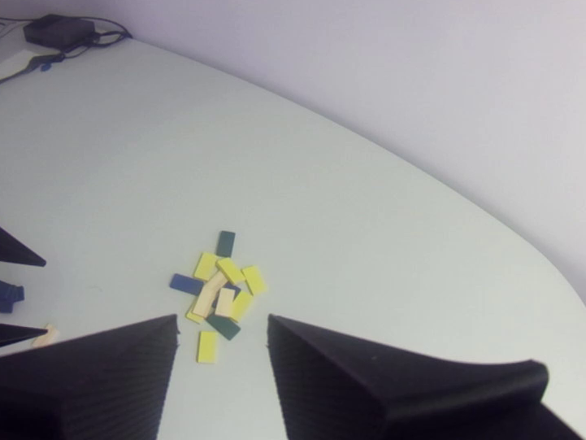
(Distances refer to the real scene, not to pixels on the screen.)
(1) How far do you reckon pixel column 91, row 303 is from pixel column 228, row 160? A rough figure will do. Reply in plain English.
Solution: It comes to 33 centimeters.
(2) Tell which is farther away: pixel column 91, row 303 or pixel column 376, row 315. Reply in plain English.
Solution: The more distant is pixel column 376, row 315.
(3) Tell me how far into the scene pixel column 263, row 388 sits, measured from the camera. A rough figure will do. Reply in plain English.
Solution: The depth is 42 centimeters.
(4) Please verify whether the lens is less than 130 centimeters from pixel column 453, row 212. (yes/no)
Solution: Yes
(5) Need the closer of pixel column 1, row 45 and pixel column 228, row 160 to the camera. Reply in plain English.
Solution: Pixel column 228, row 160 is the nearer one.
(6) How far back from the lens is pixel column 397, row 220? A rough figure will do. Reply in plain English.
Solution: It's about 62 centimeters away.
